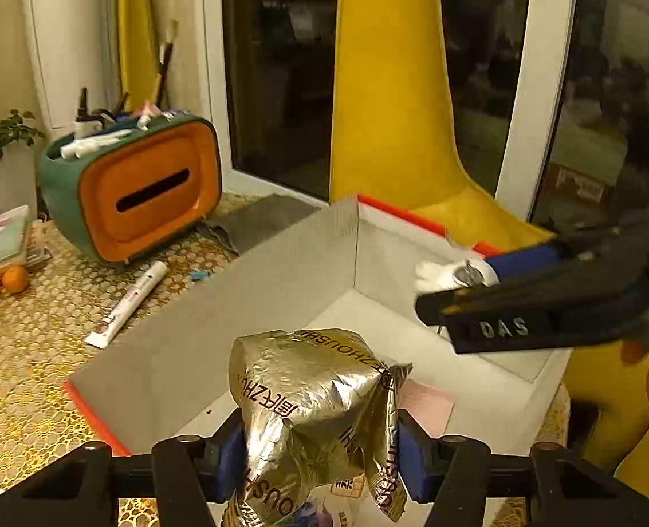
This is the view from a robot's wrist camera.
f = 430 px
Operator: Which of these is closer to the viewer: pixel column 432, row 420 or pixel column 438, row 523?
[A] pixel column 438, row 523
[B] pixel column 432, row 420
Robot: A
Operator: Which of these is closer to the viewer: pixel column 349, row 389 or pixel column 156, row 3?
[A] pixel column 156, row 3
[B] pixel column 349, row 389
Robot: B
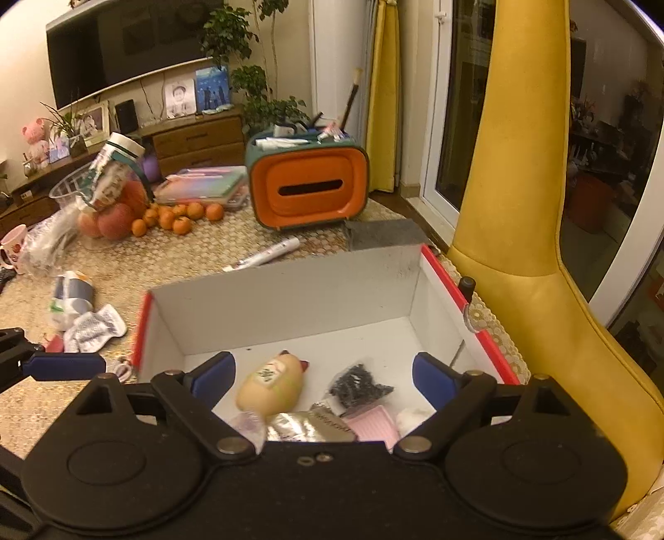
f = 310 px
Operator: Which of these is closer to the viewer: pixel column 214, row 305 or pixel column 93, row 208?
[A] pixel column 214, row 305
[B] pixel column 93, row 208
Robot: A
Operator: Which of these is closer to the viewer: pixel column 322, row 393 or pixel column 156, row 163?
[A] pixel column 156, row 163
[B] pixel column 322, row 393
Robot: B
